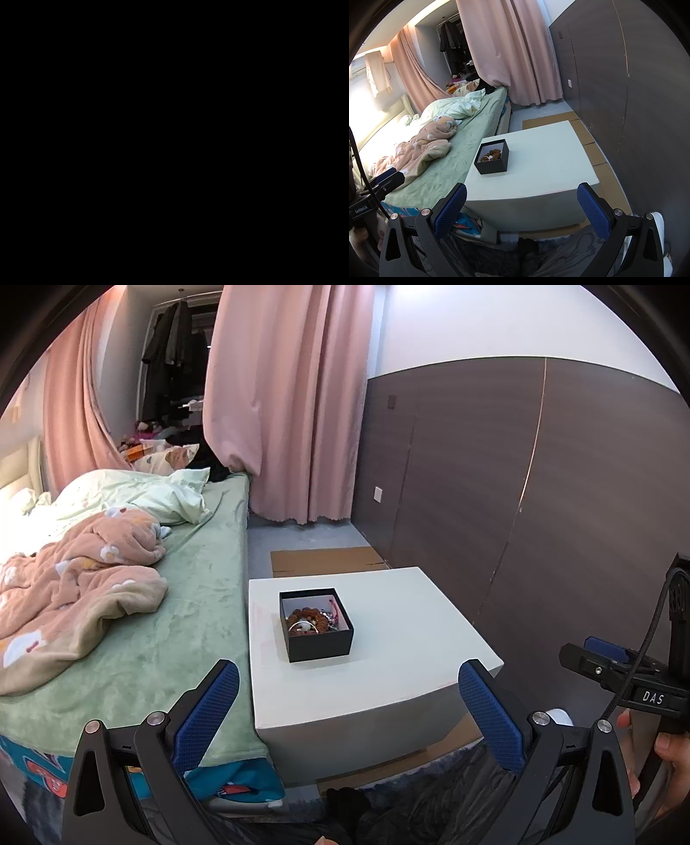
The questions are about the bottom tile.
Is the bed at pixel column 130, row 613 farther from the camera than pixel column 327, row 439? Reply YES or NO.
NO
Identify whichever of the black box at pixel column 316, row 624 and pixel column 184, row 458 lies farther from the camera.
pixel column 184, row 458
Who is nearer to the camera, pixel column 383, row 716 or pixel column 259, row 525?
pixel column 383, row 716
